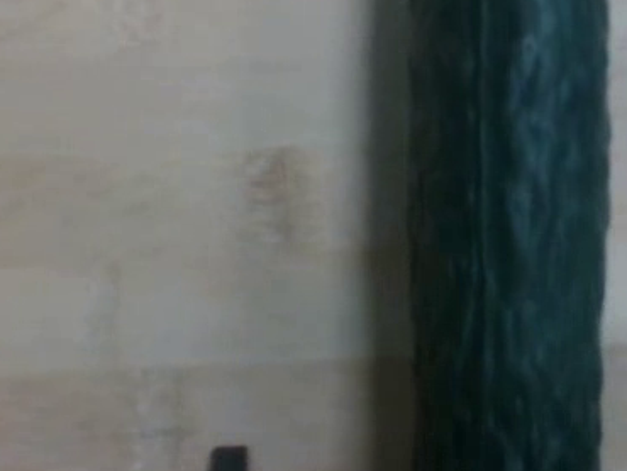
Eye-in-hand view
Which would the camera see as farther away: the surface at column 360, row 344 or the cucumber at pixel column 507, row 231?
surface at column 360, row 344

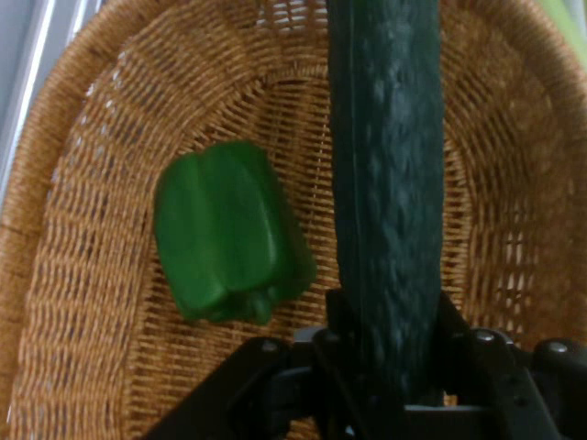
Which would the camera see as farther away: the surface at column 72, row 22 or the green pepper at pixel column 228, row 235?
surface at column 72, row 22

